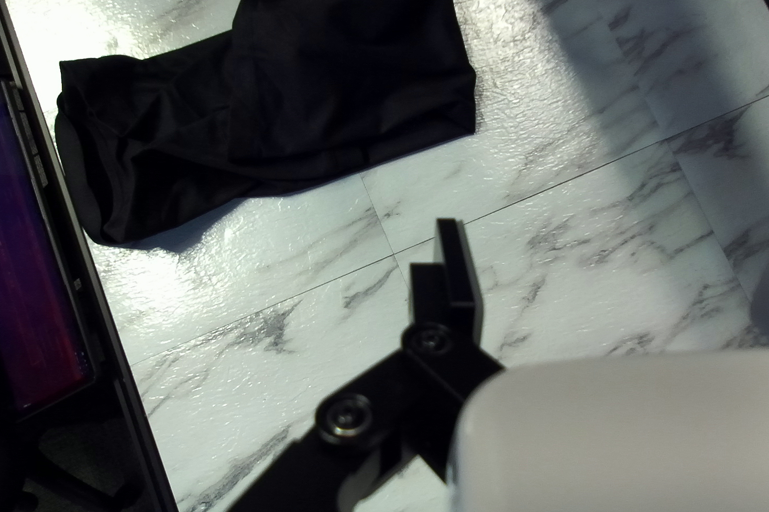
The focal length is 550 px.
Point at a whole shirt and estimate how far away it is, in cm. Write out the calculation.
Location: (348, 82)
Opposite edges: (57, 145), (458, 25)
Apparent size = sqrt((458 - 57)**2 + (145 - 25)**2) = 419 px
Physical size ~ 44.2 cm
Depth = focal length * physical size / apparent size = 550 * 44.2 / 419 = 58.0 cm
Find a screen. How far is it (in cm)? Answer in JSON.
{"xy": [18, 260], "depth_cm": 61.7}
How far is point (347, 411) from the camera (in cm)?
9.5
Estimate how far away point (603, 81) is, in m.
0.583
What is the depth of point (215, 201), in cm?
59.3
